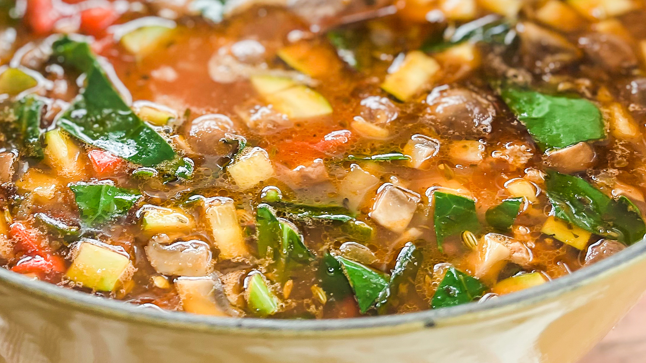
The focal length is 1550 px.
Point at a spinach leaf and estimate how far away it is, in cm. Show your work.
Position in the image: (106, 111)
Edge pixels: (54, 43), (150, 166)
Apparent size = sqrt((150 - 54)^2 + (166 - 43)^2) = 156 px
True size: about 4.5 cm
Distance = focal length * true size / apparent size = 1550 * 4.5 / 156 = 44.7 cm
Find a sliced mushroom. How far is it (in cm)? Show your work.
Position in the image: (460, 112)
Edge pixels: (425, 103), (494, 120)
Apparent size = sqrt((494 - 425)^2 + (120 - 103)^2) = 71 px
True size: about 2.0 cm
Distance = focal length * true size / apparent size = 1550 * 2.0 / 71 = 43.7 cm
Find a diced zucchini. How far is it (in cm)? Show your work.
Position in the image: (290, 96)
Edge pixels: (253, 80), (329, 113)
Apparent size = sqrt((329 - 253)^2 + (113 - 80)^2) = 83 px
True size: about 2.4 cm
Distance = focal length * true size / apparent size = 1550 * 2.4 / 83 = 44.8 cm
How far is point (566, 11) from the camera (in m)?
0.480
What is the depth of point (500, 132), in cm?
44.0
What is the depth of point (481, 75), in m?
0.459
